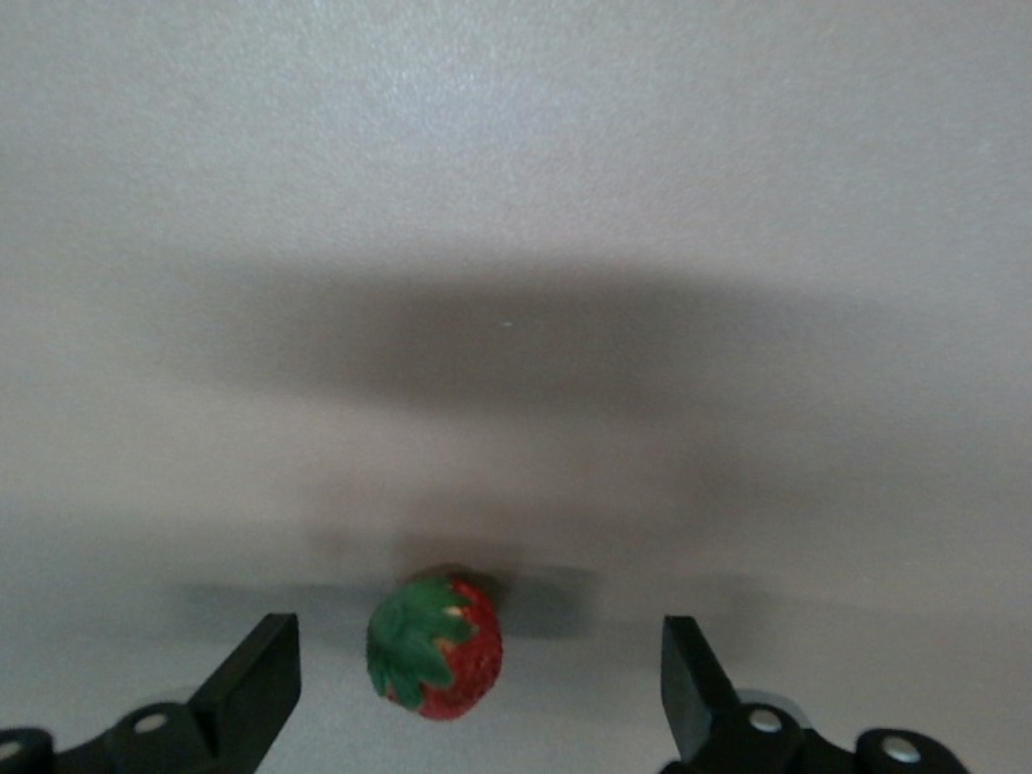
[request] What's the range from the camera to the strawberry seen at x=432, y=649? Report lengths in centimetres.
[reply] 14.0 centimetres
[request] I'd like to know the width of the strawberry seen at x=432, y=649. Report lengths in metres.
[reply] 0.032 metres
